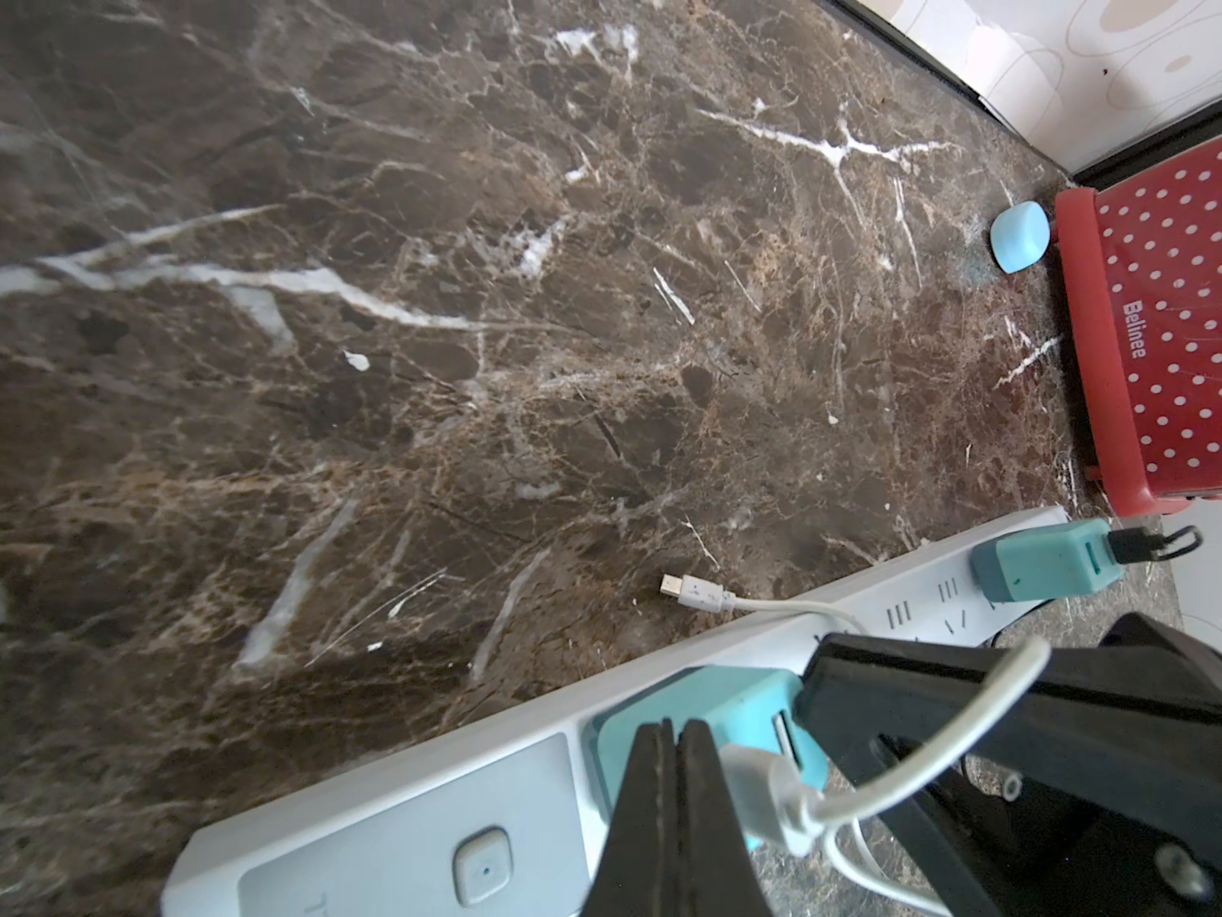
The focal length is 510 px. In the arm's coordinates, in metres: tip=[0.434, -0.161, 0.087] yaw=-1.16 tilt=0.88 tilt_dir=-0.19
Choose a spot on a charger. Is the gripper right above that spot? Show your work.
Charger: pixel (736, 695)
Spot straight below the gripper: (545, 691)
Gap right in the picture ≈ 0.024 m
Gap up in the picture ≈ 0.005 m
Picture right, in the arm's axes = (cos(yaw), sin(yaw)) = (cos(-1.16), sin(-1.16)) = (0.399, -0.917)
Picture up, in the arm's axes = (-sin(yaw), cos(yaw)) = (0.917, 0.399)
Move = gap right × picture right + gap up × picture up = 0.024 × (0.399, -0.917) + 0.005 × (0.917, 0.399) = (0.014, -0.020) m
Target = tip + move = (0.434, -0.161) + (0.014, -0.020) = (0.448, -0.181) m
Length of the move = √(0.014² + (-0.020)²) = 0.024 m
Lined up (within 0.02 m)? 0.024 ≥ 0.02, so no
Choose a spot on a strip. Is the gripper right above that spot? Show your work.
Strip: pixel (418, 816)
Spot straight below the gripper: (545, 691)
Gap right in the picture ≈ -0.034 m
Gap up in the picture ≈ -0.018 m
Picture right, in the arm's axes = (cos(yaw), sin(yaw)) = (cos(-1.16), sin(-1.16)) = (0.399, -0.917)
Picture up, in the arm's axes = (-sin(yaw), cos(yaw)) = (0.917, 0.399)
Move = gap right × picture right + gap up × picture up = -0.034 × (0.399, -0.917) + (-0.018) × (0.917, 0.399) = (-0.030, 0.024) m
Target = tip + move = (0.434, -0.161) + (-0.030, 0.024) = (0.404, -0.137) m
Length of the move = √((-0.030)² + 0.024²) = 0.038 m
Lined up (within 0.02 m)? 0.038 ≥ 0.02, so no
